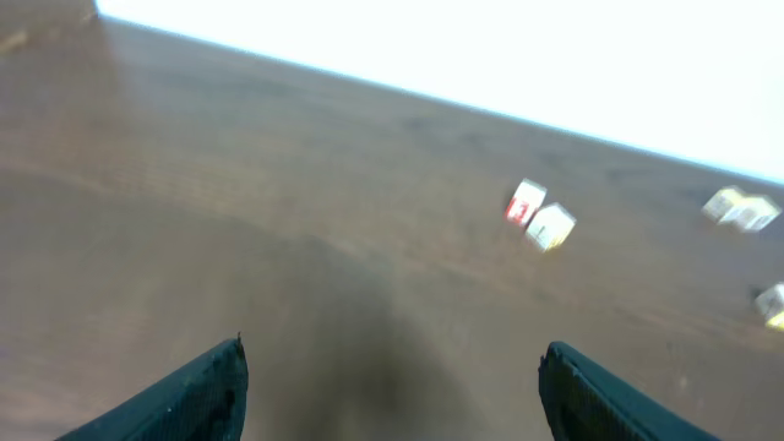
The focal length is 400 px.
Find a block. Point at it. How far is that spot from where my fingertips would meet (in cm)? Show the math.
Where the fingertips would meet: pixel (391, 362), depth: about 9.5 cm
Block: pixel (551, 226), depth: about 40.7 cm
Ahead = object depth - fingertip depth = 40.7 - 9.5 = 31.2 cm
Right of the fingertips: about 16.2 cm
Down from the fingertips: about -2.9 cm
Distance = sqrt(ahead^2 + right^2 + down^2) = sqrt(31.2^2 + 16.2^2 + (-2.9)^2) = 35.3 cm
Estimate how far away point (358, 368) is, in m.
0.294
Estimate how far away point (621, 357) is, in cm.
34.1
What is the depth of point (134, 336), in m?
0.282
